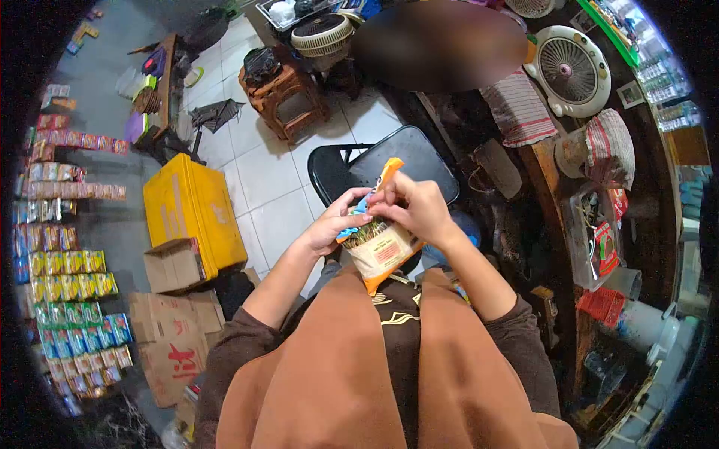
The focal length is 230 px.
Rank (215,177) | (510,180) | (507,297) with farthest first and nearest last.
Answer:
(215,177) > (510,180) > (507,297)

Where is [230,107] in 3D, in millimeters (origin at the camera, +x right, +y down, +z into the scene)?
(-1067, -982, 1387)

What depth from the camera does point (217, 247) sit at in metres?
1.07

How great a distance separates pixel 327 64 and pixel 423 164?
2.093ft

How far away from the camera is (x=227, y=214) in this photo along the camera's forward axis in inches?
50.04

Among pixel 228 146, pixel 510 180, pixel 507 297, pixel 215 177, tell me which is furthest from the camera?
pixel 228 146

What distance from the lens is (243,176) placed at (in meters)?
1.42

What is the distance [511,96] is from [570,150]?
209 millimetres

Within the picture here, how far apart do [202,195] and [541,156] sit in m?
1.51

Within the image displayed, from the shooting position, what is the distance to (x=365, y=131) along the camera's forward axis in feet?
4.57

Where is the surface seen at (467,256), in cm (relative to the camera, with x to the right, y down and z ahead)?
(13.5, 3.3, 28.5)

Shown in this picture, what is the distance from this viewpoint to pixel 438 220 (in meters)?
0.28

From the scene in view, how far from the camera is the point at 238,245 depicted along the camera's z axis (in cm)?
131.6

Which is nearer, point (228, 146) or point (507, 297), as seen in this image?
point (507, 297)

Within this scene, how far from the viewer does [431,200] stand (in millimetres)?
268

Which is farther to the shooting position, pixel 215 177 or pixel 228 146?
pixel 228 146

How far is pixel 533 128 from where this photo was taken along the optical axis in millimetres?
450

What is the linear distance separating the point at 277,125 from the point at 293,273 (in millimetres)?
1024

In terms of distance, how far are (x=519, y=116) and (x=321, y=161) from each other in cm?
57.3

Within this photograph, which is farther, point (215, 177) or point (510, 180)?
point (215, 177)

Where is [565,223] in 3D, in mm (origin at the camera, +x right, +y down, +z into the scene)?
(536, -22, 445)

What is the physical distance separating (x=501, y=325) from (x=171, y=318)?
1.48 m

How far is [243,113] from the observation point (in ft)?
4.55
